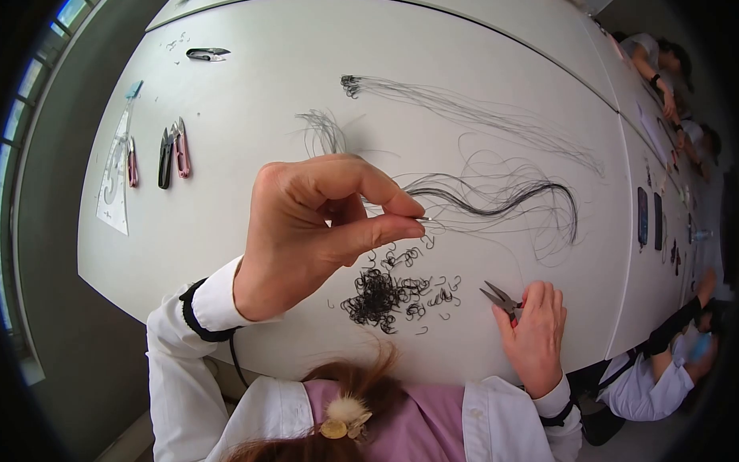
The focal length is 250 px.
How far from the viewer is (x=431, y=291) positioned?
0.883 feet

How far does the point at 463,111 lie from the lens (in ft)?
0.911

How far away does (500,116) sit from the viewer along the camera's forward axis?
11.19 inches

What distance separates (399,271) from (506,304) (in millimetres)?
143

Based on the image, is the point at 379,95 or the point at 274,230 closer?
the point at 274,230

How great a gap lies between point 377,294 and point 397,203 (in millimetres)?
165

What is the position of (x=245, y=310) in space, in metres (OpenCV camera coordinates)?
(-0.072, 0.047, 0.125)

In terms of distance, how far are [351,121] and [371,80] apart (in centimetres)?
6.7

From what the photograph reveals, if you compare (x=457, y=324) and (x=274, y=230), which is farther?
(x=457, y=324)

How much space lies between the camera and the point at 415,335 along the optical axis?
26.9 centimetres

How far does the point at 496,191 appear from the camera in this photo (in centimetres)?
27.7

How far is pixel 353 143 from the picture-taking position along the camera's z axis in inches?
10.58

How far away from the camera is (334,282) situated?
0.857 feet

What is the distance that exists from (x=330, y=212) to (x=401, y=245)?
13.6cm

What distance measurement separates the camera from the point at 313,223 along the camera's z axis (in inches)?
4.62

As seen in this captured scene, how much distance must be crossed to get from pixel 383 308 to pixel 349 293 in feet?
0.134

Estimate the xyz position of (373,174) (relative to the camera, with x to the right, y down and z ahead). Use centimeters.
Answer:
(0.2, -2.7, 11.3)

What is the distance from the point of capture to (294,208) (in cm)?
10.7

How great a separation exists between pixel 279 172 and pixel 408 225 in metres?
0.069

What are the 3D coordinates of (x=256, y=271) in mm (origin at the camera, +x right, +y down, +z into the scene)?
(-58, 21, 116)
